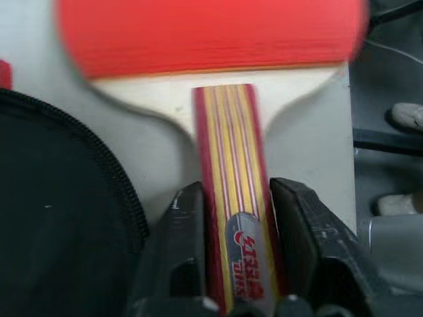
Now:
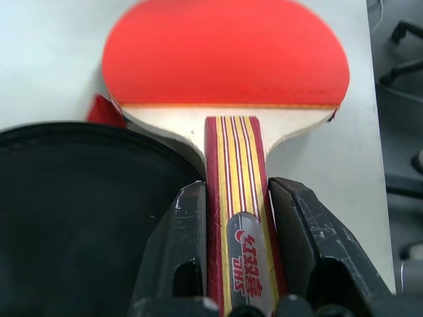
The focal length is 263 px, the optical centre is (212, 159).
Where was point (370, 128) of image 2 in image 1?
[338, 83]
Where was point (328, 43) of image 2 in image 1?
out of view
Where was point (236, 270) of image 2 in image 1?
moved
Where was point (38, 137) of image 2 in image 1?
out of view
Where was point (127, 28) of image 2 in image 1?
out of view
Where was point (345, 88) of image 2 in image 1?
moved
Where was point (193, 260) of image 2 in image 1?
on the gripper
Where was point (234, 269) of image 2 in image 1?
moved
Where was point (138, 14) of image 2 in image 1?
out of view
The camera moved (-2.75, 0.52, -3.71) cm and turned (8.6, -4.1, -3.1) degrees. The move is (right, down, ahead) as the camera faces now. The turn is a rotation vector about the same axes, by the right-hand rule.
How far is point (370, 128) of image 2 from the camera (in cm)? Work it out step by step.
Same point in image 1: (338, 83)
Lens distortion: small
Without the rotation = (338, 83) rotated by (-8.6, 4.1, 3.1) degrees = (361, 130)
Shift in x = 361 - 370 = -9 px, too small to triangulate
Depth ≈ 17.1 cm
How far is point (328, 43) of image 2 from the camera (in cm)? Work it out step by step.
Same point in image 1: out of view, so can't triangulate
Depth ≈ 14.9 cm
